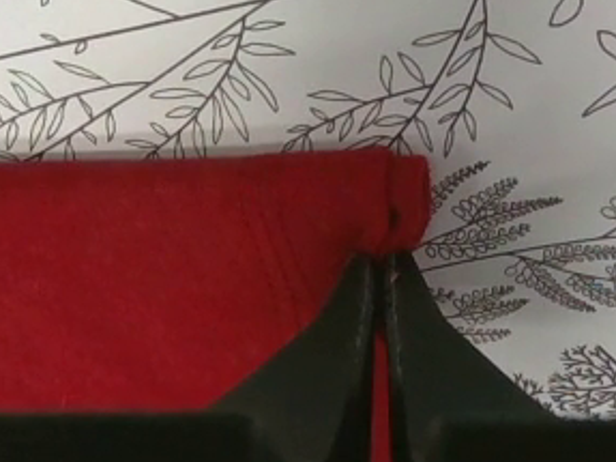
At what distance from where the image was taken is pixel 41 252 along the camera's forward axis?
16.5 centimetres

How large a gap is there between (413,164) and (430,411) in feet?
0.220

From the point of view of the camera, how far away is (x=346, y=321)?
11.0 cm

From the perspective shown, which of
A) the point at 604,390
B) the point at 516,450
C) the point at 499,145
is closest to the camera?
the point at 516,450

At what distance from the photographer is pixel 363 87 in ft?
0.449

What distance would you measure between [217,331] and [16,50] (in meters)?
0.062

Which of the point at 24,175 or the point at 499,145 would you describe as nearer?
the point at 499,145

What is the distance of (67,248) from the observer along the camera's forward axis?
16.3 cm

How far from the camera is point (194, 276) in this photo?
0.524ft

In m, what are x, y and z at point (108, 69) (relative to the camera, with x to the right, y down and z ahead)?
(-0.034, -0.028, 0.146)

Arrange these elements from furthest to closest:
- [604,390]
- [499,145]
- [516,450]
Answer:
1. [604,390]
2. [499,145]
3. [516,450]

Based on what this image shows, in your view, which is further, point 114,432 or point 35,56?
point 35,56

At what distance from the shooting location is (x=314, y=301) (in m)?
0.156

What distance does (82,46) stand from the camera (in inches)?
5.72

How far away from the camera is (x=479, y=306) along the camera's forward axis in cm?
15.4

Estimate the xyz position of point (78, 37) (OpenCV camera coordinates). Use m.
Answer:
(-0.039, -0.033, 0.144)

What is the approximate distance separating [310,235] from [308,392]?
0.064 metres

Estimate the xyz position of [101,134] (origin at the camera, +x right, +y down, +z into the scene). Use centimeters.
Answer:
(-3.6, -1.7, 15.4)

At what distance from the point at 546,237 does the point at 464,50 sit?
37 millimetres

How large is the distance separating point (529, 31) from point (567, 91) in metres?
0.012

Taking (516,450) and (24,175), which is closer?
(516,450)

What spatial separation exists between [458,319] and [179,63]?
68mm

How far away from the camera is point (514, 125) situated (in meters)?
0.134
